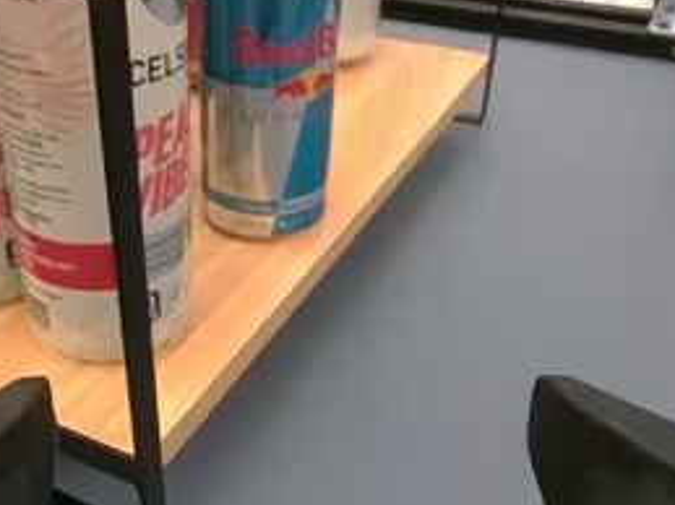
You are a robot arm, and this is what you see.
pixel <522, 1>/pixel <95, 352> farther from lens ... pixel <522, 1>
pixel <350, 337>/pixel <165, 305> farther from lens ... pixel <350, 337>
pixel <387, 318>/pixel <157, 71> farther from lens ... pixel <387, 318>
